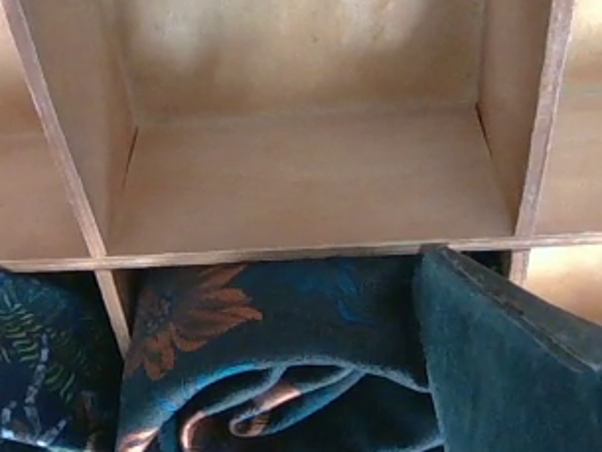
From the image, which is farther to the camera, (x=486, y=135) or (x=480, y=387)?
(x=486, y=135)

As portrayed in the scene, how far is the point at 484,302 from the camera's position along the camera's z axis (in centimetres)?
11.9

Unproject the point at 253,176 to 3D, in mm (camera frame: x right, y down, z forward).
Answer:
(-10, -11, 167)

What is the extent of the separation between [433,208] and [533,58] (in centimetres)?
3.9

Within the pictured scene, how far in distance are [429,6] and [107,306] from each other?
0.093 m

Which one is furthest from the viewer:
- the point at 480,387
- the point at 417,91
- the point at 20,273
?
the point at 417,91

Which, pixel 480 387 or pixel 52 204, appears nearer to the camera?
pixel 480 387

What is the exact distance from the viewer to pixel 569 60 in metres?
0.175

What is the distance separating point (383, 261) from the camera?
15.4 cm

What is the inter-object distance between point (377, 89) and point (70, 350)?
0.294 feet

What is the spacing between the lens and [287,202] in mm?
161

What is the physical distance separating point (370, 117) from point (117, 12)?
6.2 centimetres

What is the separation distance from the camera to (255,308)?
0.484 ft

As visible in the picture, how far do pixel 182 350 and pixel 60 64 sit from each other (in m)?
0.058

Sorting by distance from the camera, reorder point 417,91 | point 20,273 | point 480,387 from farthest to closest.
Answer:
point 417,91 > point 20,273 > point 480,387

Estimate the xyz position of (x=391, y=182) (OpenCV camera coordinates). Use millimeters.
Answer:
(18, -9, 162)

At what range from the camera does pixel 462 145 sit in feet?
0.555

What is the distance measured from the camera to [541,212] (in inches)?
5.97

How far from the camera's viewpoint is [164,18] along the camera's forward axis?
0.547 ft

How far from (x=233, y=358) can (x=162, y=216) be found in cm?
3.6

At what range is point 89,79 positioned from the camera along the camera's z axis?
0.495 ft

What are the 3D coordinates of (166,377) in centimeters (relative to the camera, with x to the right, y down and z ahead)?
(-2.6, 2.9, 14.7)

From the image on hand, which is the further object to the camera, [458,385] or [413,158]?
[413,158]
